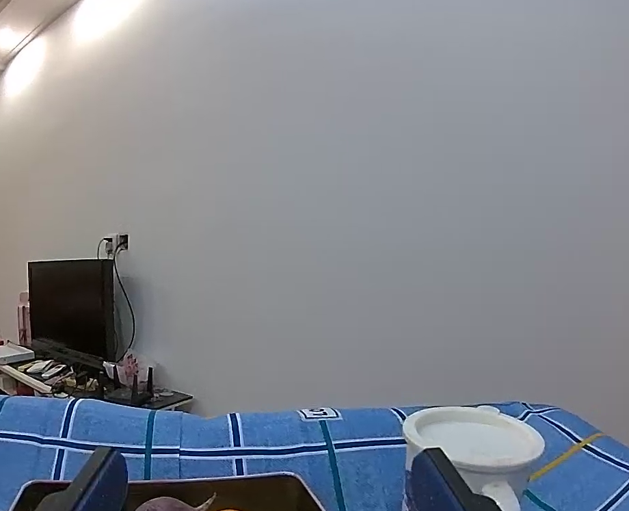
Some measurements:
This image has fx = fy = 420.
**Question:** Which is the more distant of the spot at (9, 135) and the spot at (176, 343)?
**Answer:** When the spot at (9, 135) and the spot at (176, 343) are compared by camera distance, the farther is the spot at (9, 135).

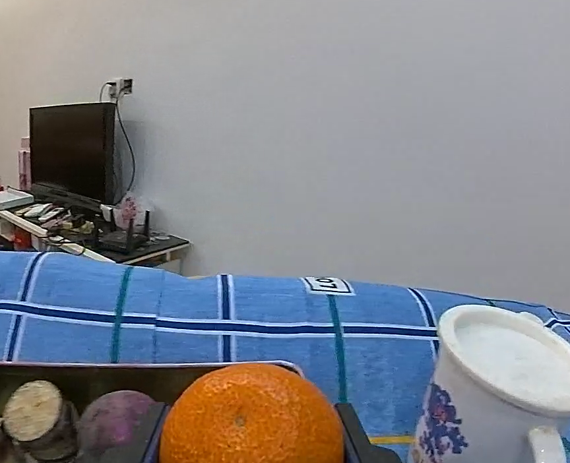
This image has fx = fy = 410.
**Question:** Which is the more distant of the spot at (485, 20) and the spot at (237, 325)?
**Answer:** When the spot at (485, 20) and the spot at (237, 325) are compared by camera distance, the farther is the spot at (485, 20).

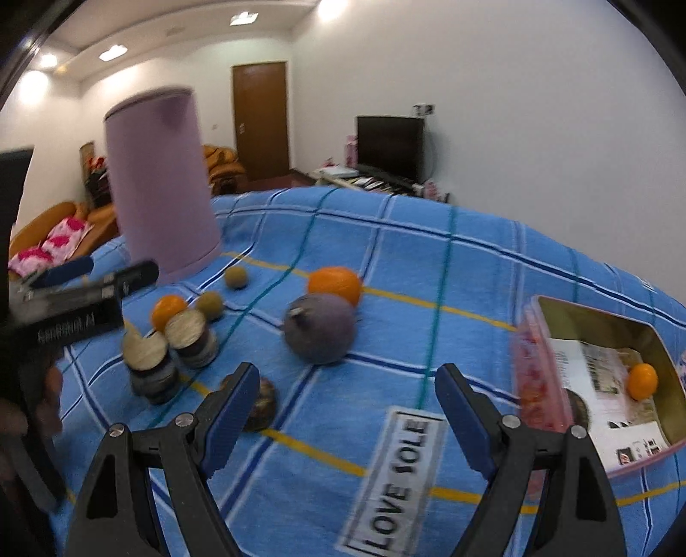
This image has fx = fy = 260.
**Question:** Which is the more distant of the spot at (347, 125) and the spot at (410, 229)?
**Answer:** When the spot at (347, 125) and the spot at (410, 229) are compared by camera distance, the farther is the spot at (347, 125).

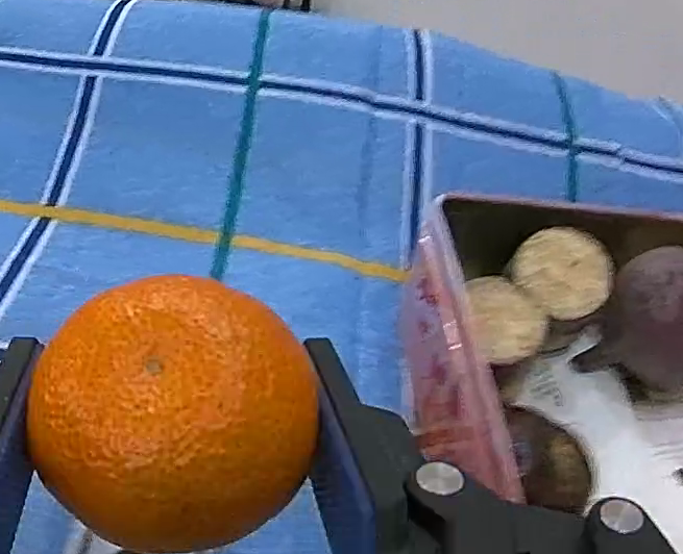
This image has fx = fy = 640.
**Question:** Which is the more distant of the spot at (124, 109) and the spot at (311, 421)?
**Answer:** When the spot at (124, 109) and the spot at (311, 421) are compared by camera distance, the farther is the spot at (124, 109).

